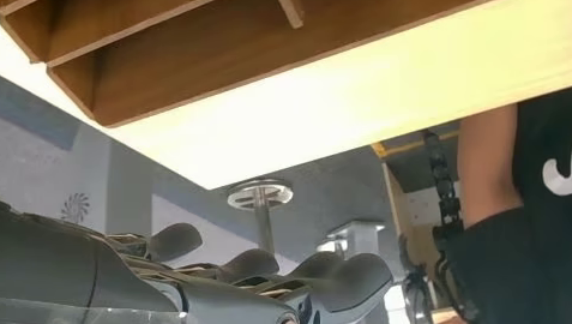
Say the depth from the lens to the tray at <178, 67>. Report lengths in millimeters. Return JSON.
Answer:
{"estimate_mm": 217}
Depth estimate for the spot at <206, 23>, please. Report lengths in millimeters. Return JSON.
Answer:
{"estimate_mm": 218}
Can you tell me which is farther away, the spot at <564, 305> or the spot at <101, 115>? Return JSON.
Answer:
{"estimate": "spot at <564, 305>"}
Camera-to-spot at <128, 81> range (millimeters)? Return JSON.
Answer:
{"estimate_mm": 225}
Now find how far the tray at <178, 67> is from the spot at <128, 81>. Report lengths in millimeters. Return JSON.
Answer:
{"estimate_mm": 26}
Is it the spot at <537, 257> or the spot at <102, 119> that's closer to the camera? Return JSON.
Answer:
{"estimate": "spot at <102, 119>"}
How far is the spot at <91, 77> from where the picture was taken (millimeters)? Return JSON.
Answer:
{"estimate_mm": 231}
